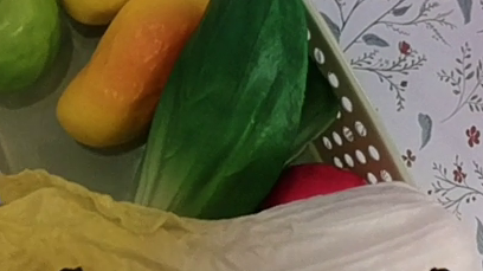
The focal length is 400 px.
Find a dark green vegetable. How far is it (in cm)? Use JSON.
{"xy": [224, 129], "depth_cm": 17.8}
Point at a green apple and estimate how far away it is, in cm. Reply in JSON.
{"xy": [0, 17], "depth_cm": 18.9}
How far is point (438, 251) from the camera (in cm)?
13.6
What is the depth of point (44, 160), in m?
0.24
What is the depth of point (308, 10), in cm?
20.5
